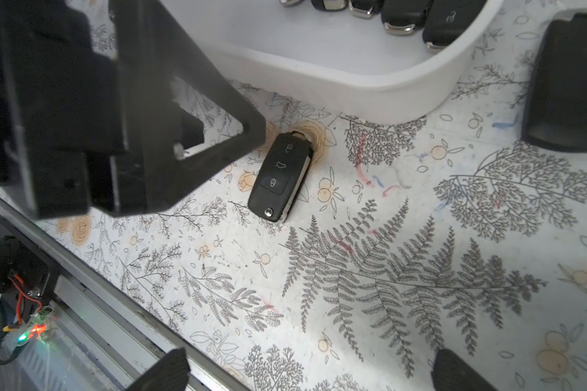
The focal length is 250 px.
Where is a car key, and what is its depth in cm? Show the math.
Pixel: (287, 162)
Edges: (261, 217), (299, 133)
Size in the image = sqrt((299 - 261)^2 + (217 - 133)^2) = 92 px
Physical size ≈ 6.7 cm
Depth = focal length * physical size / size in the image = 250 * 6.7 / 92 = 18.2 cm
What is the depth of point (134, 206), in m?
0.094
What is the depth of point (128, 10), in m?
0.083
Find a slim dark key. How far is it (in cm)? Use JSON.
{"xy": [367, 8], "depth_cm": 18.6}
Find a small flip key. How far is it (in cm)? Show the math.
Pixel: (400, 8)
Edges: (381, 13), (426, 13)
Size in the image = 426 - 381 = 45 px
Physical size ≈ 3.0 cm
Depth = focal length * physical size / size in the image = 250 * 3.0 / 45 = 16.7 cm
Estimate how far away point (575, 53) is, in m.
0.134
